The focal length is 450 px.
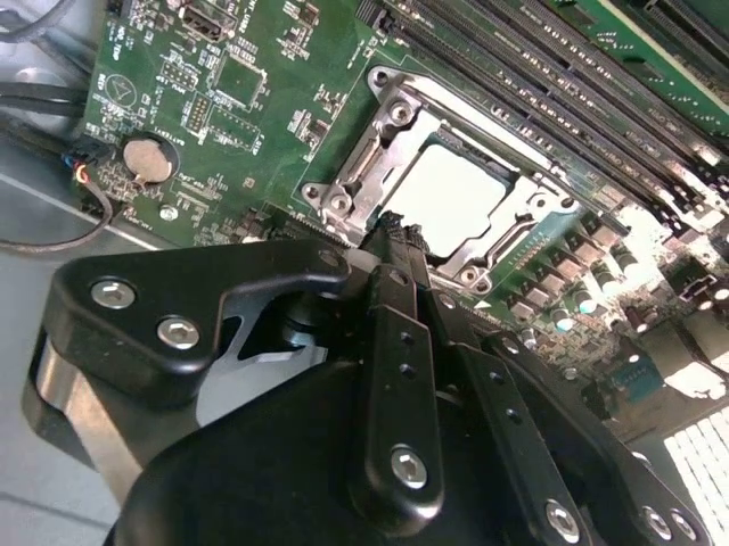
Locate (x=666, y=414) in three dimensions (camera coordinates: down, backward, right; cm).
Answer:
(7.4, -23.0, 15.6)

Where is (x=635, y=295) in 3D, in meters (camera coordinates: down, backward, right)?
(0.012, -0.219, 0.133)

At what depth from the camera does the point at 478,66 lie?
0.524 ft

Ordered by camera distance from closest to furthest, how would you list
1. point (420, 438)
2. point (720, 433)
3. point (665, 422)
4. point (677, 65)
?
point (420, 438) → point (677, 65) → point (720, 433) → point (665, 422)

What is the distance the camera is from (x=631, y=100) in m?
0.163

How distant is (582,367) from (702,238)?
0.092m

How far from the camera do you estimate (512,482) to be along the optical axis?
6.8 cm

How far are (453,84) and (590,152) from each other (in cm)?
6.0

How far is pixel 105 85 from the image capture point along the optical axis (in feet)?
0.580

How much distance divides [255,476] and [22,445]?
121mm

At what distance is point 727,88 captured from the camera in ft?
0.514

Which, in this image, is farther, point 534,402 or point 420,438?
point 534,402

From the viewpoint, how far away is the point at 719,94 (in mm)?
161

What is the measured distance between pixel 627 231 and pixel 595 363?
0.285 feet

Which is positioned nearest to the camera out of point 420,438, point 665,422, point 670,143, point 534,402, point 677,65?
point 420,438

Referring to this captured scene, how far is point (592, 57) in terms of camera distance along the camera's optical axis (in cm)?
15.4

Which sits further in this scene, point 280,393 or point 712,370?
point 712,370

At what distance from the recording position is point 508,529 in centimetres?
6.4

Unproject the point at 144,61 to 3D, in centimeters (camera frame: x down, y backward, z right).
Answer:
(-8.0, -17.0, -8.3)

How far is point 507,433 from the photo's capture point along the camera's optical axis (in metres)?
0.077

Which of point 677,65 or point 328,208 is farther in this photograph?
point 328,208

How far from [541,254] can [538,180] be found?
0.131ft

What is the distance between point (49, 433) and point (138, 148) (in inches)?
5.47
